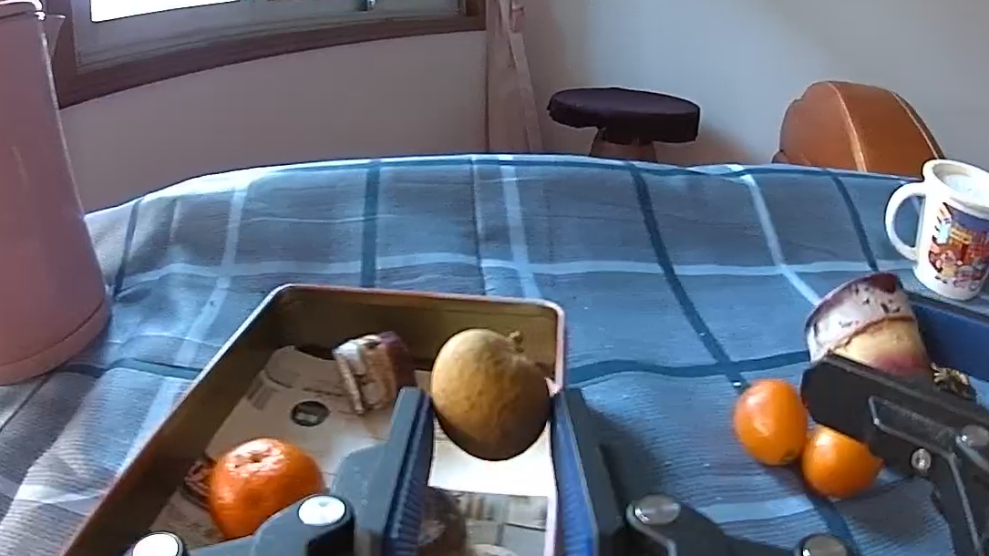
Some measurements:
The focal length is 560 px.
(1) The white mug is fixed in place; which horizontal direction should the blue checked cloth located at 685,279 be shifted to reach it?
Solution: Right.
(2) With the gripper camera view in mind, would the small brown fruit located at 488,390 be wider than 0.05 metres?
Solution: No.
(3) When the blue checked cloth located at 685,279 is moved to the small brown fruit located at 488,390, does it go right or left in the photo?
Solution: Left.
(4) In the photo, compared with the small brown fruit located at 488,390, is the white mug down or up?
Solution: Up.
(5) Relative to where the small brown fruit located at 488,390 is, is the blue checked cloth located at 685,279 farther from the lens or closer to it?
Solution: Farther.
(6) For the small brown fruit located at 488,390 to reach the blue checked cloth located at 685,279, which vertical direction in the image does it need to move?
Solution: Up.
